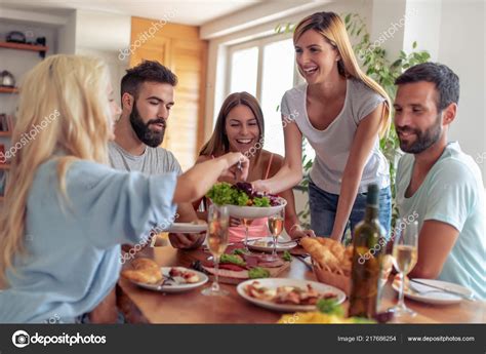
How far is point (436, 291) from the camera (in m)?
1.316
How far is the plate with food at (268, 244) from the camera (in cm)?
181.2
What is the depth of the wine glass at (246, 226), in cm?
165.0
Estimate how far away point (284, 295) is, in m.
1.176
